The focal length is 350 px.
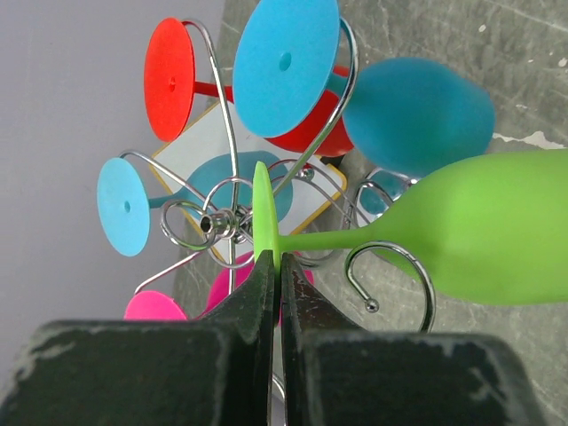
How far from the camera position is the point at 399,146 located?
0.214 m

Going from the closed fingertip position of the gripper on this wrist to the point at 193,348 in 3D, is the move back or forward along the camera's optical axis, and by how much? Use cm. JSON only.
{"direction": "back", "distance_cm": 11.7}

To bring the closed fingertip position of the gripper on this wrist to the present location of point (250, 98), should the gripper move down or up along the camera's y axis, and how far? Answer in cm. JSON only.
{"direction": "up", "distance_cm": 7.9}

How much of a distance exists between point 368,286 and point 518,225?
0.378 metres

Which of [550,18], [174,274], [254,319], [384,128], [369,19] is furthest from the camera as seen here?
[174,274]

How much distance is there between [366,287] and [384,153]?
12.82 inches

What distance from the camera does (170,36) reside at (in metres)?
0.210

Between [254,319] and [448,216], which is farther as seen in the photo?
[448,216]

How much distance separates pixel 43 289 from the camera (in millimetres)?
591

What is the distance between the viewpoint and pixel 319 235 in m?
0.156

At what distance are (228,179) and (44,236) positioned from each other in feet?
1.660

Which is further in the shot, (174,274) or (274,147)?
(174,274)

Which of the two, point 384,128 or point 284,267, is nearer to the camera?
point 284,267

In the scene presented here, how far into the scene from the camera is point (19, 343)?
1.930ft

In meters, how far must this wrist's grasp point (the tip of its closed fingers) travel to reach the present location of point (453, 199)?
0.077

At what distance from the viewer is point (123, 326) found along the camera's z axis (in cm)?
3.5

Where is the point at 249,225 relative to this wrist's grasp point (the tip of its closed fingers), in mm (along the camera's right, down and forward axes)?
(-21, -12, 62)

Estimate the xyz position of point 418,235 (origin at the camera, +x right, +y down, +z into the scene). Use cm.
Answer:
(6.0, 0.9, 15.5)

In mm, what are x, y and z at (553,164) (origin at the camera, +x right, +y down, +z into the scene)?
(116, -22, 148)

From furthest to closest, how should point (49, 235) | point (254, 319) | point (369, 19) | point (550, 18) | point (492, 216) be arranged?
point (49, 235) → point (369, 19) → point (550, 18) → point (492, 216) → point (254, 319)

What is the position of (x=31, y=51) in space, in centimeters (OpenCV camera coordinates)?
(-35.0, -22.7, 47.8)

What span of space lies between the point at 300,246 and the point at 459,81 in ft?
0.544

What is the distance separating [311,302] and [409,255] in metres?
0.070

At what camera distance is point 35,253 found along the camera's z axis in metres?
0.565

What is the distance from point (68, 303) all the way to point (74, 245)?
116 millimetres

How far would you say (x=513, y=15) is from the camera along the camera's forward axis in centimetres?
38.4

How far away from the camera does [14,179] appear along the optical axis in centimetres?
51.1
